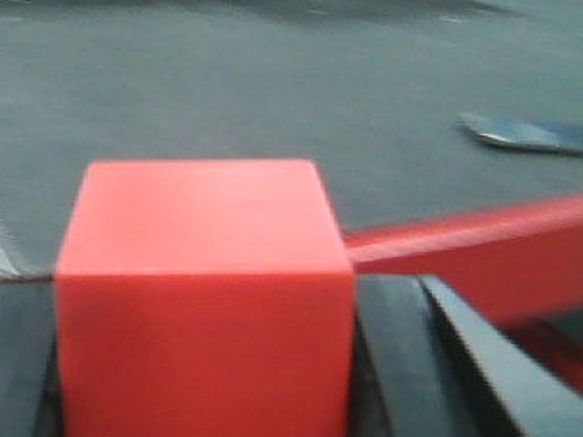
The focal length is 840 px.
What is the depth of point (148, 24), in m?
1.352
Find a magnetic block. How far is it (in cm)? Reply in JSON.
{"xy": [204, 288], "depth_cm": 9.4}
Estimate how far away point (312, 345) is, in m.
0.097
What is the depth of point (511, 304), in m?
0.701
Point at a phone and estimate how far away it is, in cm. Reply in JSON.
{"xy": [501, 132], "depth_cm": 92.7}
